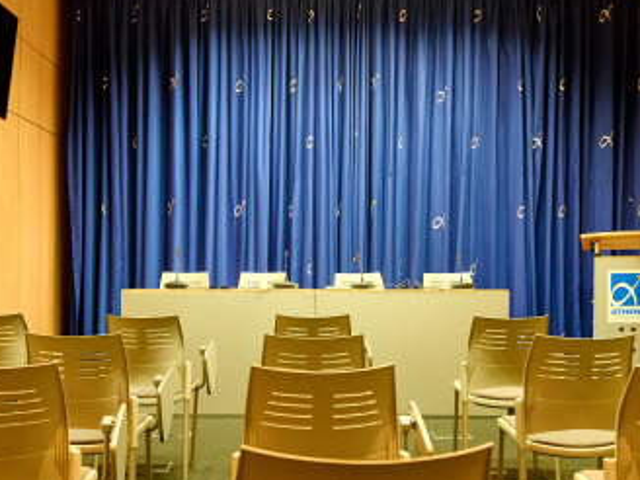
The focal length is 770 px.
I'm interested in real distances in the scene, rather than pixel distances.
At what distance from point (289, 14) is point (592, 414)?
245 inches

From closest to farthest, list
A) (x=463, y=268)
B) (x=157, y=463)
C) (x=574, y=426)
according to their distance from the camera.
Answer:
(x=574, y=426)
(x=157, y=463)
(x=463, y=268)

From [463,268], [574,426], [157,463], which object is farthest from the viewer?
[463,268]

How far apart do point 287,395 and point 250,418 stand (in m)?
0.14

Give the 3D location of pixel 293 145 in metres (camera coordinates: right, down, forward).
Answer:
(-0.27, -0.97, 8.22)

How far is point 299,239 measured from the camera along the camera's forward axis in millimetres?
8162

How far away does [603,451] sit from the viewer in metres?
2.88

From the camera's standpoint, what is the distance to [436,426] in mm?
5675

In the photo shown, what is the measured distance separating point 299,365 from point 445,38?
558cm

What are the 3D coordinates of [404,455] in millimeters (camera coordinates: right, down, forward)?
(295, 748, 2621)

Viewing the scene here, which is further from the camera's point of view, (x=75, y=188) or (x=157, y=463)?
(x=75, y=188)

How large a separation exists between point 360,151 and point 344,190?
0.44 meters

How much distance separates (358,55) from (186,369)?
4.94 meters

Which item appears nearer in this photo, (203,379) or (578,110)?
(203,379)

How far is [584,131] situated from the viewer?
8.15 metres

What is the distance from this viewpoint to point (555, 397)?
3033 mm

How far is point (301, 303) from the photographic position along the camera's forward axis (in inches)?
243

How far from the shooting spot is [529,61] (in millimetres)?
8141

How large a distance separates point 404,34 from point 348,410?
6.47 m

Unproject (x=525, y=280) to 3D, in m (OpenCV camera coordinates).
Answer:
(2.15, 0.42, 7.98)

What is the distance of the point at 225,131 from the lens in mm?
8242

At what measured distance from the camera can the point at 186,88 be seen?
8.30 metres
